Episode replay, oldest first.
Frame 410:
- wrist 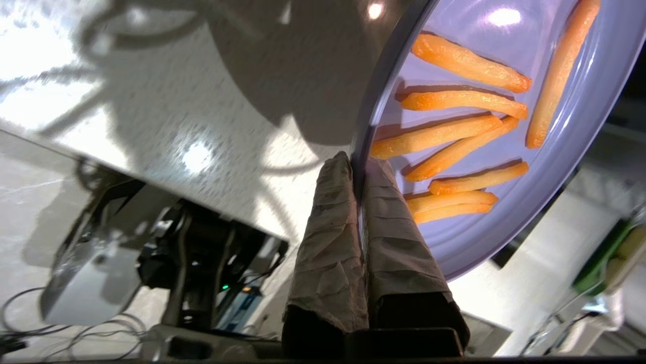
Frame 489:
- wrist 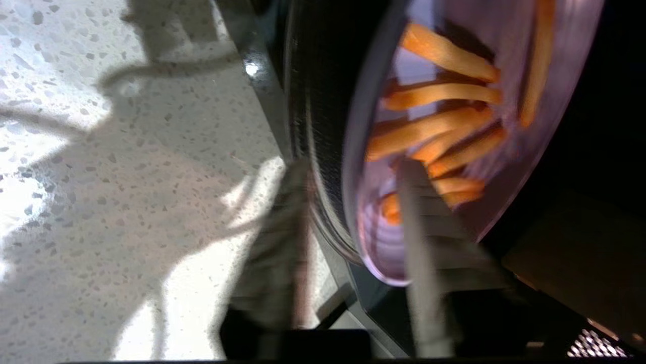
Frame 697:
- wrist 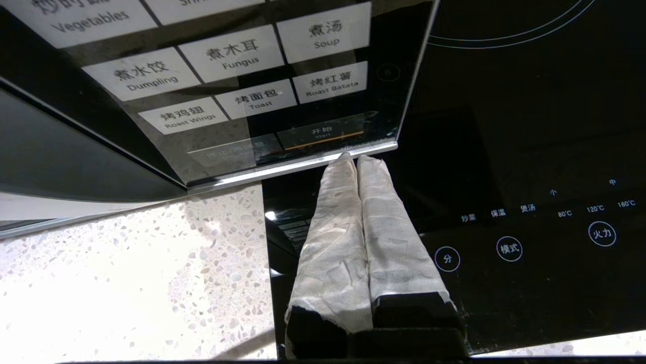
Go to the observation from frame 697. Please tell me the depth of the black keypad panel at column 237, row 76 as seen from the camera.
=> About 8.8 cm.
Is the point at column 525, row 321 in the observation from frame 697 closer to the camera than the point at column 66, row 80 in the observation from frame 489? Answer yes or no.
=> No.
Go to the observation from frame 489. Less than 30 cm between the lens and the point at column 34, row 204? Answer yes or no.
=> Yes.
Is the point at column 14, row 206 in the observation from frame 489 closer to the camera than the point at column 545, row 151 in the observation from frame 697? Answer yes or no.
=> Yes.
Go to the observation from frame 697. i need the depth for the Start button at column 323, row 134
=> About 13.4 cm.
